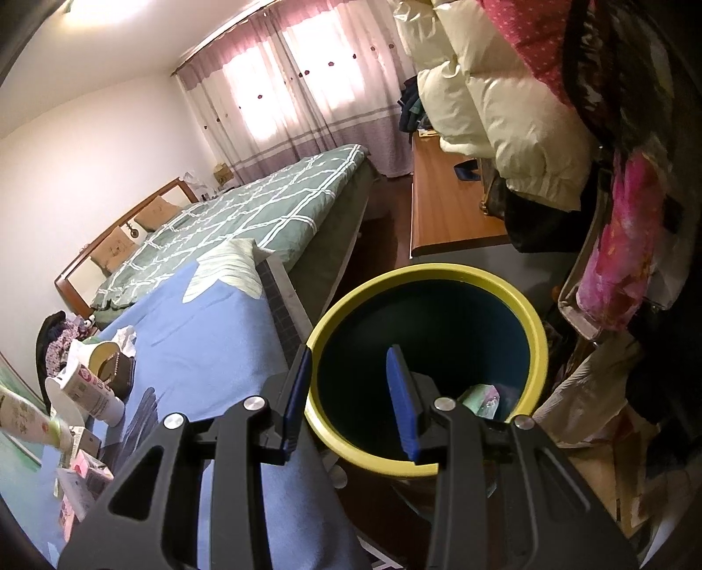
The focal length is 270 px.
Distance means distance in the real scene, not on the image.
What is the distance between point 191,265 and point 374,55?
8.962ft

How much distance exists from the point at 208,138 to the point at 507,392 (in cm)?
385.6

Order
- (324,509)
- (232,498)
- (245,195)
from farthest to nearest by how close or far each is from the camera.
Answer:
(245,195) → (324,509) → (232,498)

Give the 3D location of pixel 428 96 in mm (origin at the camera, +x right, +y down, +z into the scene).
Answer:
(99, -234, 260)

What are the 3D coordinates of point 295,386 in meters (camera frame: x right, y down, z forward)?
(-0.018, 0.035, 0.090)

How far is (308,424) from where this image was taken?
0.662 ft

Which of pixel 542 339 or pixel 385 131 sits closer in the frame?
pixel 542 339

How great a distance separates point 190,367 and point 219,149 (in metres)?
3.582

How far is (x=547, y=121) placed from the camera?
13.4 centimetres

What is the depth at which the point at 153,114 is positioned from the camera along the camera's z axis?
2.097 m

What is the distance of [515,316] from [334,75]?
2.926 metres

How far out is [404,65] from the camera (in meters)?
1.991

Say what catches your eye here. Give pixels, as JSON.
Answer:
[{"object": "white tube", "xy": [90, 390]}, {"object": "paper cup", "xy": [103, 355]}]

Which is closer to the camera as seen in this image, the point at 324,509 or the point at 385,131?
the point at 324,509

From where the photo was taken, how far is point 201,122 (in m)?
2.652

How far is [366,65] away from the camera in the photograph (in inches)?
78.17

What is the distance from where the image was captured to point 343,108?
236.1 cm

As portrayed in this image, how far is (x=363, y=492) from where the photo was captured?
53.4cm
